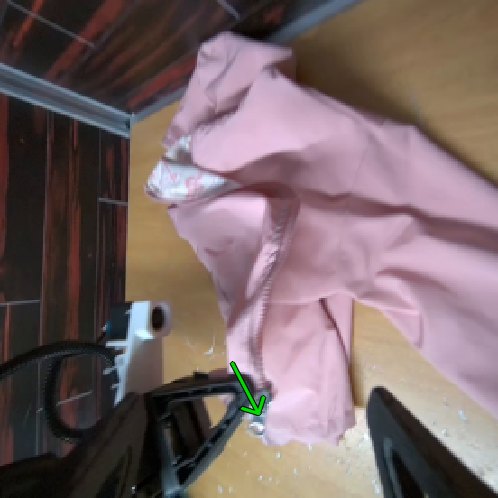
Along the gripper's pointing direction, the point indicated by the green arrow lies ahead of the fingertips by 66 millimeters.
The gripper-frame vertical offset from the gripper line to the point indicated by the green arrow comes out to 103 millimeters down.
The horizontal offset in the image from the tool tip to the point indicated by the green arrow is 6 millimeters right.
